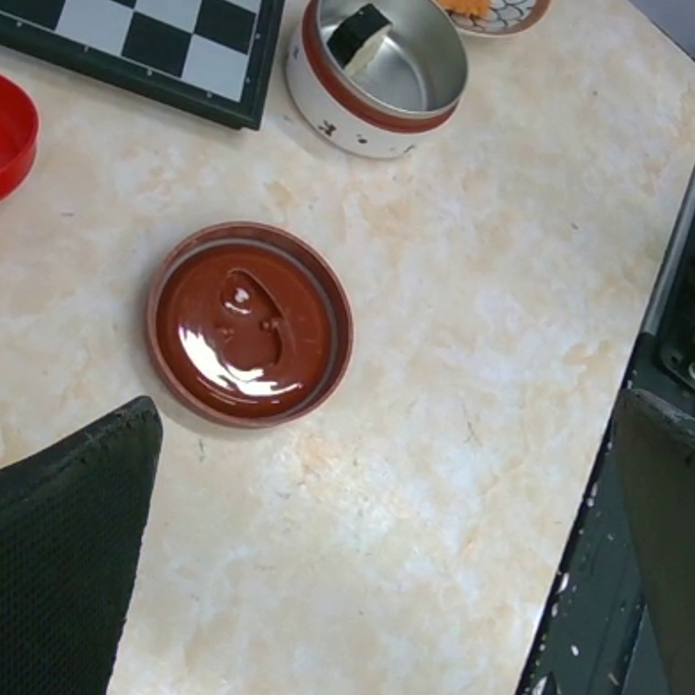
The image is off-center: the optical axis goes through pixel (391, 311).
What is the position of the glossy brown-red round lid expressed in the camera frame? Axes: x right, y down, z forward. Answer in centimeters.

(-7.9, 1.5, 42.9)

